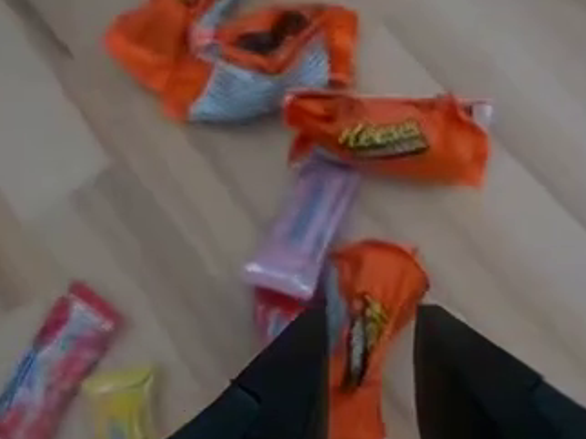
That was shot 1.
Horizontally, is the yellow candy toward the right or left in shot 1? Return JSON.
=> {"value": "left"}
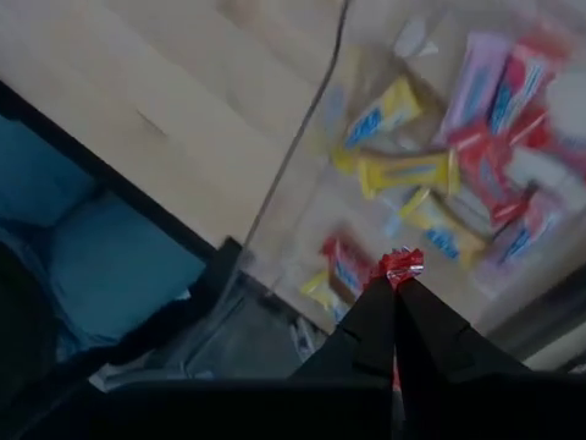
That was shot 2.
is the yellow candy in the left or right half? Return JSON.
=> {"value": "right"}
